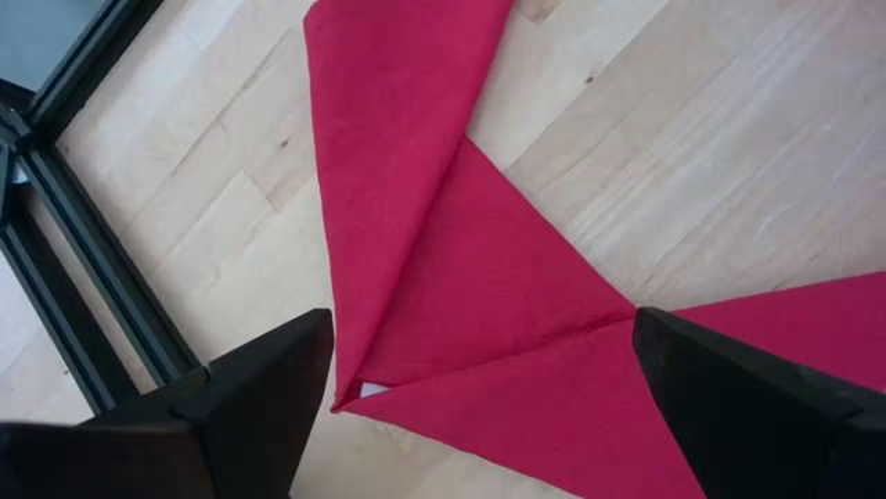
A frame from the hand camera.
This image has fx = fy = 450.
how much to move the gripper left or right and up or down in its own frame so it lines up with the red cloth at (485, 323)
1.1 cm right, then 6.6 cm down
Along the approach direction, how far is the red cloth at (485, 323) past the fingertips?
12.5 cm
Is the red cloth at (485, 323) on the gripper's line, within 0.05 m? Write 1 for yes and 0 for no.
0
